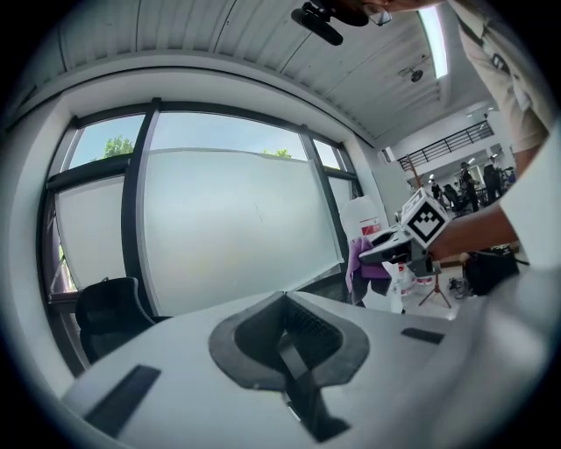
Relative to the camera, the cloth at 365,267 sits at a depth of twenty-seven centimetres.
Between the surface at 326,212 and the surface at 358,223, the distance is sixty-eight centimetres.
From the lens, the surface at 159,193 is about sixty-nine centimetres away.
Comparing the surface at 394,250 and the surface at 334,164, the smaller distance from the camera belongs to the surface at 394,250.
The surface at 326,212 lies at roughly one hundred fifty centimetres from the camera.
